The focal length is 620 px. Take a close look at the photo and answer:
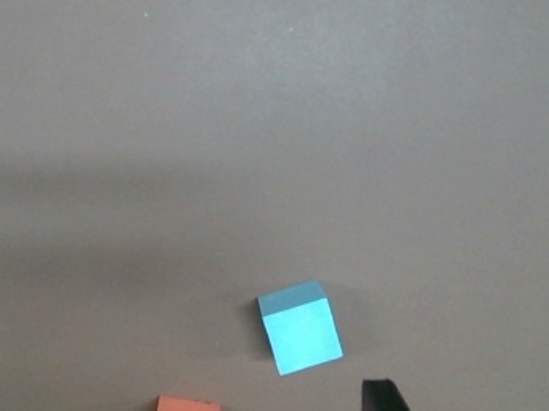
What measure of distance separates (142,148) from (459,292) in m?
0.346

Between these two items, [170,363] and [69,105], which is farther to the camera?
[170,363]

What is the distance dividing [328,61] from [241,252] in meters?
0.202

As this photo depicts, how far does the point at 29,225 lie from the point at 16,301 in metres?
0.077

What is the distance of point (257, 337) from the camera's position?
629 mm

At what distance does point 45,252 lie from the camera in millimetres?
591

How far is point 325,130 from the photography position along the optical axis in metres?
0.598

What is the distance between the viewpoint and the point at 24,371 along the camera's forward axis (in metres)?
0.610

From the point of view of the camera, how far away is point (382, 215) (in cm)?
62.0

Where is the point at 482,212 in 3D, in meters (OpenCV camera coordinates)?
(0.203, 0.006, 0.630)

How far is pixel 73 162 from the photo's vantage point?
0.578m

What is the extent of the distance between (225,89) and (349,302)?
24.3 centimetres

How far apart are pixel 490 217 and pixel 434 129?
0.106m

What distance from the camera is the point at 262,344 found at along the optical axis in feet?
2.070

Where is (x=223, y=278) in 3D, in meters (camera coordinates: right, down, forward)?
(-0.050, 0.071, 0.614)

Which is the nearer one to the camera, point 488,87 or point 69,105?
point 69,105

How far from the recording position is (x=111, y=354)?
2.021 ft

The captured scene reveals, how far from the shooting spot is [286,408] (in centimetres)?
64.6

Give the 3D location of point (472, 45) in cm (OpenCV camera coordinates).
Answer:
(18.8, -15.3, 59.9)

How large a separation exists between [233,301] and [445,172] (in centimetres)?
24.2
